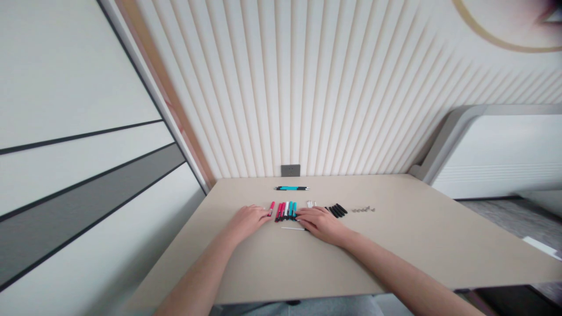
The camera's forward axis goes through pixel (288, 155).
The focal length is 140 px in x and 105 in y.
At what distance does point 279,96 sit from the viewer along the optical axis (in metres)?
0.448

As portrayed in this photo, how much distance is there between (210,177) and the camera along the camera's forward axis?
659mm

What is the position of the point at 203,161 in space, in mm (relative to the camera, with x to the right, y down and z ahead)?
(-359, 32, 587)

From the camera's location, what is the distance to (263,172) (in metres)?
0.647

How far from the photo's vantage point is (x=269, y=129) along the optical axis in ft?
1.704

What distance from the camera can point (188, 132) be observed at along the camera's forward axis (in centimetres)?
51.0

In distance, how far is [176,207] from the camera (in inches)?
19.22

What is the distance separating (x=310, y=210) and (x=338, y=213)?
100 millimetres

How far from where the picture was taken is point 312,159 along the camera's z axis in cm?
62.2

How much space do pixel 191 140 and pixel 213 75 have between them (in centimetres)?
30.6

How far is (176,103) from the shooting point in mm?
439

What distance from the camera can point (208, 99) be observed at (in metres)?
0.440

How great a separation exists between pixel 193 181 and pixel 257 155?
1.394 ft

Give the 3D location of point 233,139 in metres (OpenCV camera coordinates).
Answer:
(-0.211, -0.083, 0.533)

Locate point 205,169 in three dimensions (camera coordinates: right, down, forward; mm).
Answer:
(-367, 84, 617)

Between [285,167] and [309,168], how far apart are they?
4.49 inches

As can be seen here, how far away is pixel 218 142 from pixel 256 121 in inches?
7.35

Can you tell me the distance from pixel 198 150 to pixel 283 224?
0.476 metres
